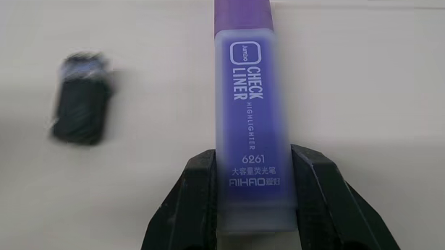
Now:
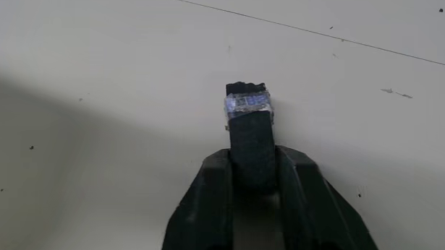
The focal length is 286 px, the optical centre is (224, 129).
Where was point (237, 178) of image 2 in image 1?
moved
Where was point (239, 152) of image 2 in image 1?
moved
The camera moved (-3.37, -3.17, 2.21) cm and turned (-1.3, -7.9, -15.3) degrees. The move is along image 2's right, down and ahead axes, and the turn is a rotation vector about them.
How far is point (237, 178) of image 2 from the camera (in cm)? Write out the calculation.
In image 1: it moved, so can't triangulate
Depth ≈ 8.9 cm
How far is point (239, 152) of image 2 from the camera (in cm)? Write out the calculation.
In image 1: it moved, so can't triangulate
Depth ≈ 9.1 cm
